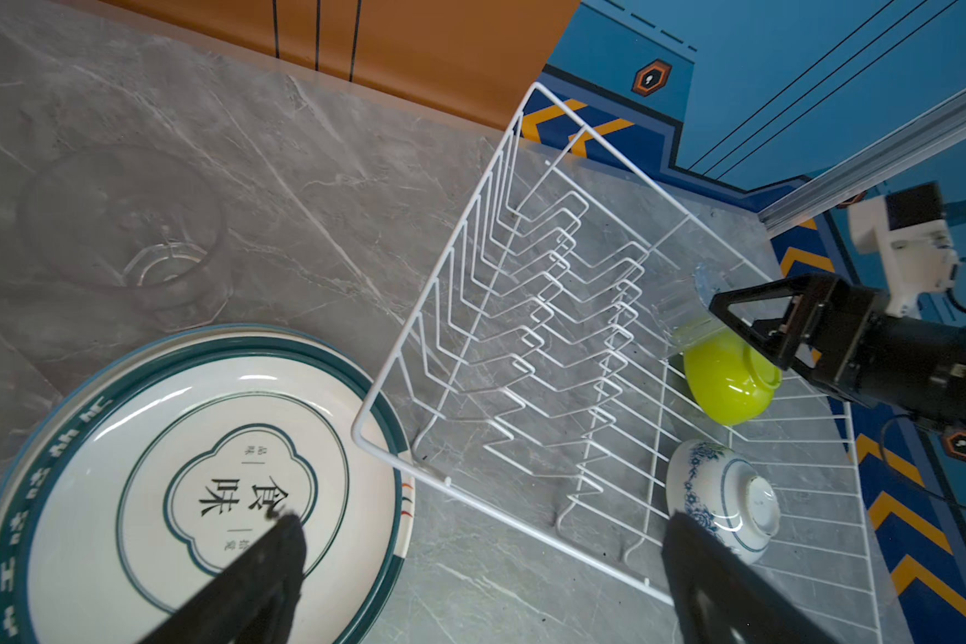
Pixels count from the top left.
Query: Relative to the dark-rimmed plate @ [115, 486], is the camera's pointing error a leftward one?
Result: no
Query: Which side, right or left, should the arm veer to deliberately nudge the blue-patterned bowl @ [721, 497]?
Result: right
